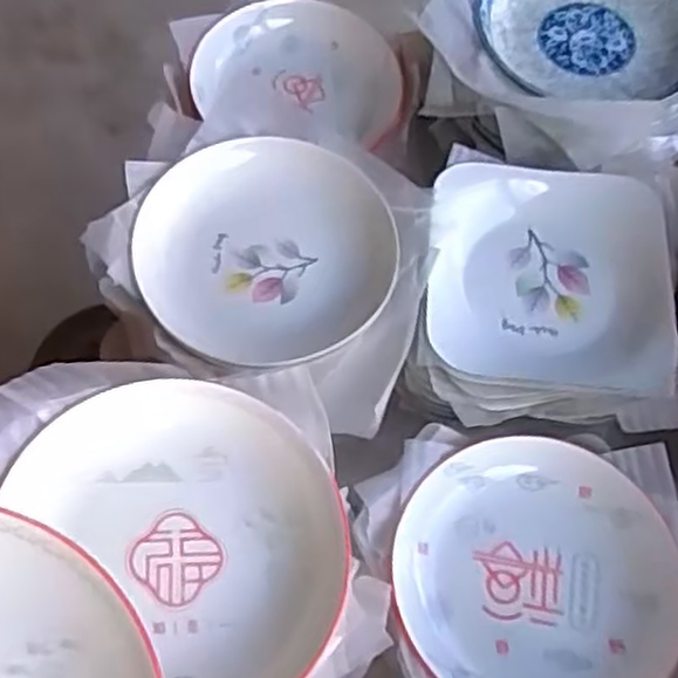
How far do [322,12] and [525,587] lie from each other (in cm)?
56.1

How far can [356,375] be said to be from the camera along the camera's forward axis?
582 millimetres

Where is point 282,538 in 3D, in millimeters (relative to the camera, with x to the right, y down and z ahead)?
(-35, 120, 502)

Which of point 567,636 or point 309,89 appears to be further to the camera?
point 309,89

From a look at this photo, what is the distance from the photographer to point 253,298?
64.3 cm

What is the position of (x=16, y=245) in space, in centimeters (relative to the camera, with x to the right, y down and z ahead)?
(-52.7, -15.3, 133.6)

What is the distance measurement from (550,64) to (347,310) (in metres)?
0.330

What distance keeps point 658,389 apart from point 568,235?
0.467 ft

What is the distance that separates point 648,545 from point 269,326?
1.023ft

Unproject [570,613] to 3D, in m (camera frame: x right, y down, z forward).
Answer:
(0.162, 0.194, 0.605)

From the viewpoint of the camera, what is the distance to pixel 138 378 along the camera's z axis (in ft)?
1.677

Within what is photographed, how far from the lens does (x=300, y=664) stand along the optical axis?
1.492ft

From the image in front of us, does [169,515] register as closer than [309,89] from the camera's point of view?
Yes

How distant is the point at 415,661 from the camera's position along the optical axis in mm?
560

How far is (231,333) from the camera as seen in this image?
2.038 feet

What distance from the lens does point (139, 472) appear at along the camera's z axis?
515 mm

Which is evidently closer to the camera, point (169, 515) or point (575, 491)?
point (169, 515)

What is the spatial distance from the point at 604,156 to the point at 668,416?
0.219m

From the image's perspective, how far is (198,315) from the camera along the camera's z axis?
2.059 feet

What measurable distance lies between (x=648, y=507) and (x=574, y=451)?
6.2cm

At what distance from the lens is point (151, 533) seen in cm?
49.8

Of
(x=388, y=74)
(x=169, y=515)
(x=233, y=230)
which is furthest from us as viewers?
(x=388, y=74)

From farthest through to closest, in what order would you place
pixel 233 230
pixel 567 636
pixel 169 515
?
pixel 233 230 → pixel 567 636 → pixel 169 515
